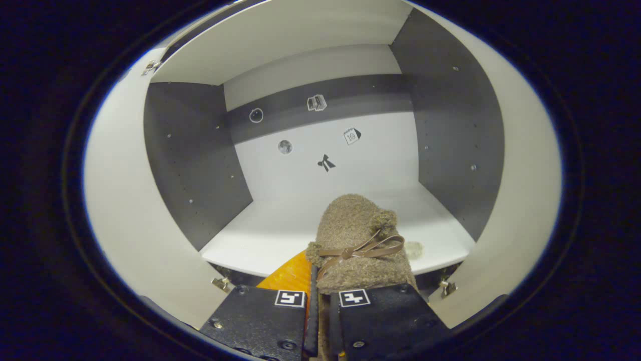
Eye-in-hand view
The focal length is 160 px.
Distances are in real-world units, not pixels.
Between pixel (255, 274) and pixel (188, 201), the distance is 21 centimetres.
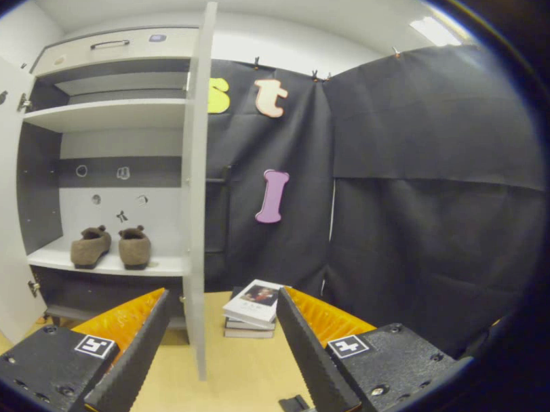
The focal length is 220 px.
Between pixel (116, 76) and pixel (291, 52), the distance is 132 centimetres.
